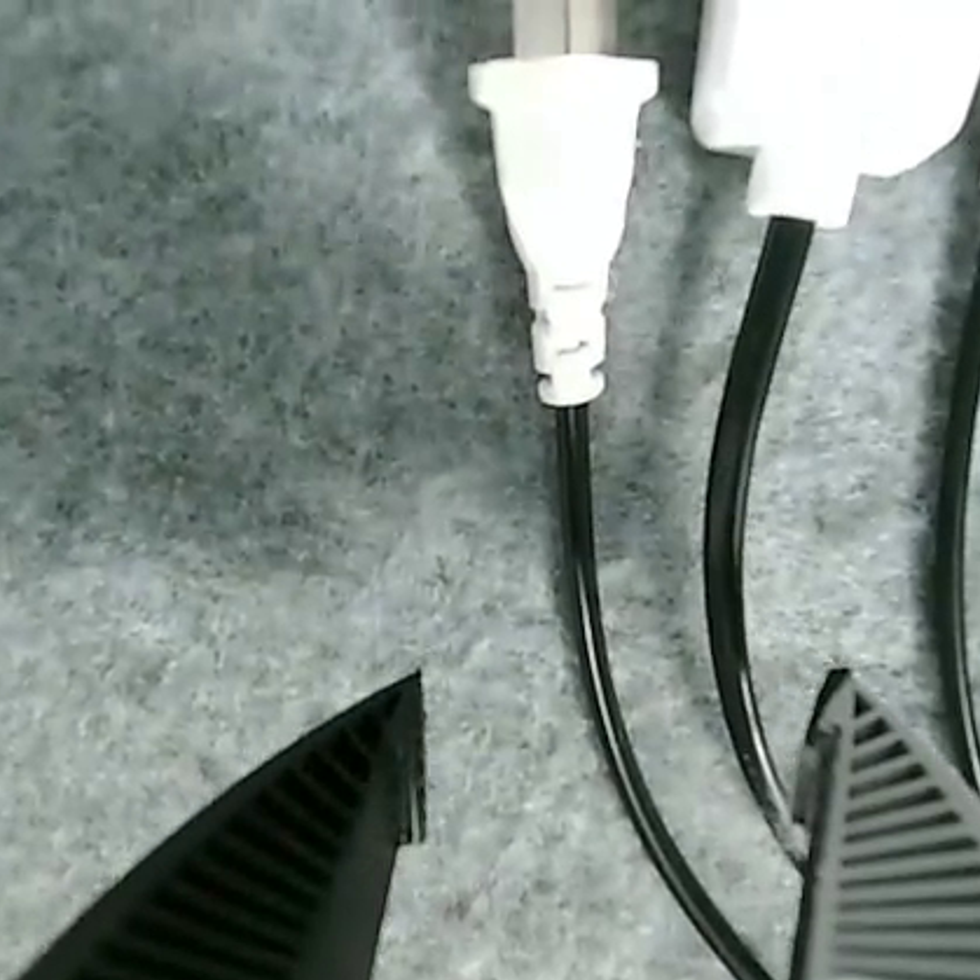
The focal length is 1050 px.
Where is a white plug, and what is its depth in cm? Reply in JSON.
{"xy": [838, 92], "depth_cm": 11.4}
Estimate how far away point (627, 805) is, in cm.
14.7
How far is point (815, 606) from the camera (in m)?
0.145
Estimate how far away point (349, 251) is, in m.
0.132
